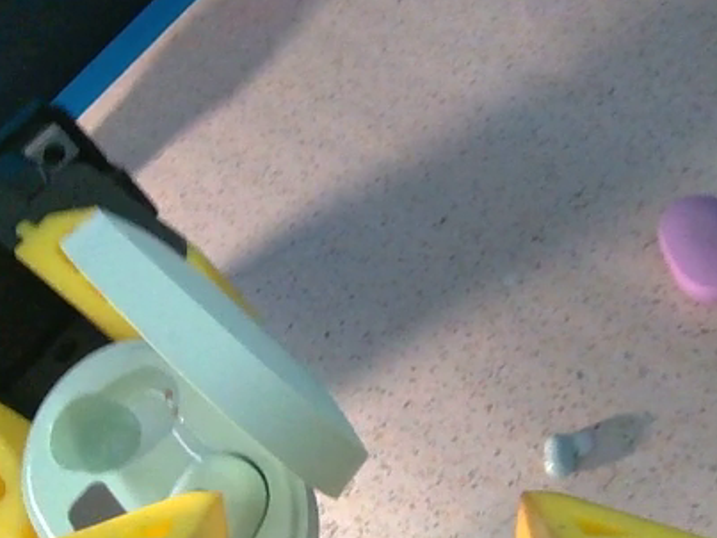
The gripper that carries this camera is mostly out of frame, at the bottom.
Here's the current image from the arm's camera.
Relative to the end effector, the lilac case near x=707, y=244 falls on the right.
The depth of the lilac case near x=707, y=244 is 35.7 centimeters.
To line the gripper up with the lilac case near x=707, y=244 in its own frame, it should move 17.6 centimeters right and 7.5 centimeters down.
